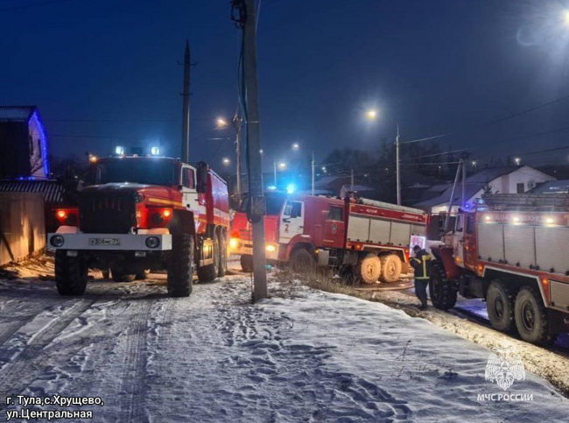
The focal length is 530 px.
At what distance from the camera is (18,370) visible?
5645 millimetres

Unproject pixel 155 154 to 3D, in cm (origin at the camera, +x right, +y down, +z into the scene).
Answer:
(-297, -131, 1219)

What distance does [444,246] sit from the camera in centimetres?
1491

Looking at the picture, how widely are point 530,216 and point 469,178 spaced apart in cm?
5475

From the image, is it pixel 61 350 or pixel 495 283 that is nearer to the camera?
pixel 61 350

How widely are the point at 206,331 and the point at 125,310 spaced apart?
7.68 feet

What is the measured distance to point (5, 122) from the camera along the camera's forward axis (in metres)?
37.8

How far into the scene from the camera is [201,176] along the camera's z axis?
36.6 ft

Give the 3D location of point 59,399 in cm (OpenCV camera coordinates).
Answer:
(-202, 169, 476)

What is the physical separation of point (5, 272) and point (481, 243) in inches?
465

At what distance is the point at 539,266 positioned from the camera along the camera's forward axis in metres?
9.79

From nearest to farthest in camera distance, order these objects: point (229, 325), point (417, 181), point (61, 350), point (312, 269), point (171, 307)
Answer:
point (61, 350)
point (229, 325)
point (171, 307)
point (312, 269)
point (417, 181)

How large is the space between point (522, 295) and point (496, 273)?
133 centimetres

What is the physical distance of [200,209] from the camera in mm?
12836

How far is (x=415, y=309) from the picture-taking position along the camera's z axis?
13.7m

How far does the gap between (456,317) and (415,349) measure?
24.6 feet

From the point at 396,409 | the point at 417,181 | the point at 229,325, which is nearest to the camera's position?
the point at 396,409

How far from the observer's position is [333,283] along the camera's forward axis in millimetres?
13633

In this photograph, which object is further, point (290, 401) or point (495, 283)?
point (495, 283)

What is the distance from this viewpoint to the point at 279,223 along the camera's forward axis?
710 inches

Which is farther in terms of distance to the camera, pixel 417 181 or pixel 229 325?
pixel 417 181

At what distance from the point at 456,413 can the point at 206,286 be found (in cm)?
890

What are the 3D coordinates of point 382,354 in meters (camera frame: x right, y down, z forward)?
(1.15, 1.67, 6.18)
